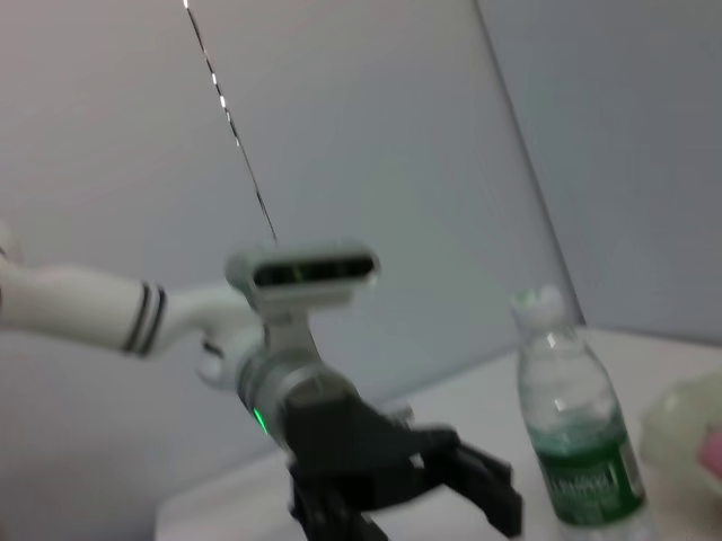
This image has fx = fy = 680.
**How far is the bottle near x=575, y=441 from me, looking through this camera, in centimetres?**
About 41.7 centimetres.

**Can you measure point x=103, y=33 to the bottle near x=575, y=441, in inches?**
I get 27.3 inches.

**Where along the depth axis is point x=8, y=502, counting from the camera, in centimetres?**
Around 76.8 centimetres.

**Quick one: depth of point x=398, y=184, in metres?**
It's roughly 0.900 metres from the lens.

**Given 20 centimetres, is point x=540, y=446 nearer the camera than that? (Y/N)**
N

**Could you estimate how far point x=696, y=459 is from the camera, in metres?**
The camera is 0.441 metres from point x=696, y=459.

